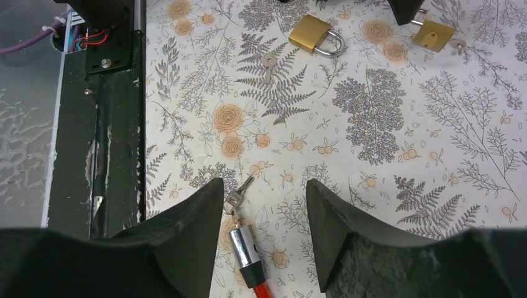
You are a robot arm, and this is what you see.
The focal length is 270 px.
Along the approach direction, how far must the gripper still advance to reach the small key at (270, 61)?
10.0 in
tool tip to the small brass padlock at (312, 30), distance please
11.3 in
